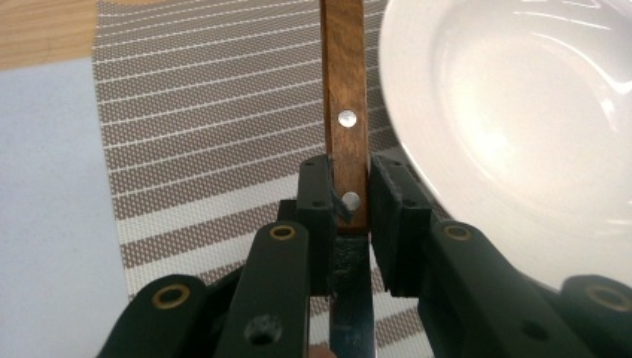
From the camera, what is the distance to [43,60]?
195 millimetres

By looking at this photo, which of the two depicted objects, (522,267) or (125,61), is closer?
(522,267)

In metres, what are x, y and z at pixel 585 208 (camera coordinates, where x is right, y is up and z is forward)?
(0.141, -0.015, 0.169)

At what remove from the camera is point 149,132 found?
0.548 feet

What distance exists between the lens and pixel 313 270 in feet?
0.250

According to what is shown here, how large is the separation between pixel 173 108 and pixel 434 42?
0.474ft

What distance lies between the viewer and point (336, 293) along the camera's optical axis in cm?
9.2

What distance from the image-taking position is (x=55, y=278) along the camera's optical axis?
142mm

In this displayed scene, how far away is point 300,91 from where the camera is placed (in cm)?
18.4

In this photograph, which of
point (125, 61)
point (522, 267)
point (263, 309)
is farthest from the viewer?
point (125, 61)

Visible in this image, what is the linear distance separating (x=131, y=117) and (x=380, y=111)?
5.31 inches

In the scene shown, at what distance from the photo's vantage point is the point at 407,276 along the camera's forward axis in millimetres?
79

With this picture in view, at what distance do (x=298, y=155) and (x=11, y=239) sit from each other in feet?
0.449

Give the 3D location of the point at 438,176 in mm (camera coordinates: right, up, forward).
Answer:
(54, 1, 142)

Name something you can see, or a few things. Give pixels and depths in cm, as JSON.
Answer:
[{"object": "white deep plate", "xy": [520, 112], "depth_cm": 19.0}, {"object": "knife", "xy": [343, 90], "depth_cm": 9.7}, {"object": "striped placemat", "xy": [209, 112], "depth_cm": 17.4}]

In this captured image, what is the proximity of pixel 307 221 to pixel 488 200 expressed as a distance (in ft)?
0.357

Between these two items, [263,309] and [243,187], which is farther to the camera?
[243,187]

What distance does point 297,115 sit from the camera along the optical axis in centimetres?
18.0
